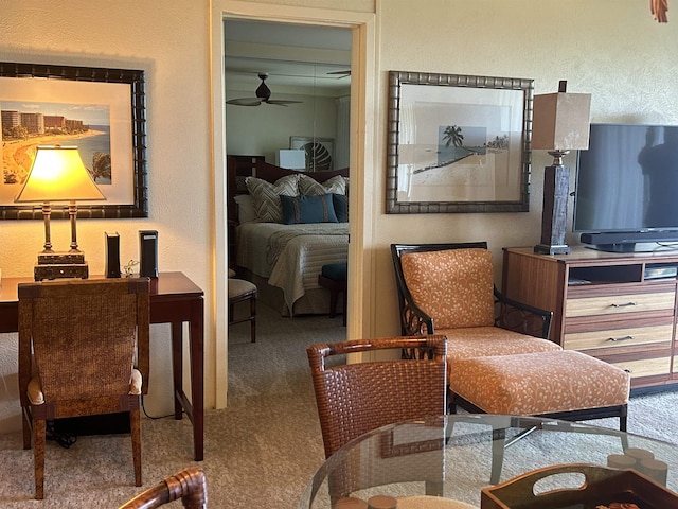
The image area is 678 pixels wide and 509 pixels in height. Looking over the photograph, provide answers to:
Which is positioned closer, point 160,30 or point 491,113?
point 160,30

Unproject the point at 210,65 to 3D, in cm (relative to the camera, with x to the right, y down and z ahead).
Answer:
(-64, -94, 343)

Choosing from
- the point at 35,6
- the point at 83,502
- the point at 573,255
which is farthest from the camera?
the point at 573,255

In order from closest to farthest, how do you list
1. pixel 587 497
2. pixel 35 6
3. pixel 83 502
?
pixel 587 497 → pixel 83 502 → pixel 35 6

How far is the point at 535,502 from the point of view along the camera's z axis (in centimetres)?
152

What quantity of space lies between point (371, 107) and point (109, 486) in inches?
88.7

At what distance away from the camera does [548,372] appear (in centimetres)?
289

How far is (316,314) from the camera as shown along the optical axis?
5719 millimetres

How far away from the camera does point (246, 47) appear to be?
637 centimetres

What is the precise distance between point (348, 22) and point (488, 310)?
1713 mm

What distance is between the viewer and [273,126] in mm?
8656

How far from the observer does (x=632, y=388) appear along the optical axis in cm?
386

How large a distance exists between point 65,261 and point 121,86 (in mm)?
883

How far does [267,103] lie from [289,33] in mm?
2072

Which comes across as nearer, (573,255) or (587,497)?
(587,497)

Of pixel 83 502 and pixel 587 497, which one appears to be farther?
pixel 83 502

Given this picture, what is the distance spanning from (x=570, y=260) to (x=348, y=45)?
11.9ft

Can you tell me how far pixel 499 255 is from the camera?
162 inches

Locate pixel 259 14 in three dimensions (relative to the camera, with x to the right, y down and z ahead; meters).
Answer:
(-0.40, -1.21, 3.46)

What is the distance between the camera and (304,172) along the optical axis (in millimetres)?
8016

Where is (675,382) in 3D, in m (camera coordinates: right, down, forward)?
(1.95, 0.74, 3.98)

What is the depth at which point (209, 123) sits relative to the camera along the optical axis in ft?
11.4

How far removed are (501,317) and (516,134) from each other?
42.3 inches
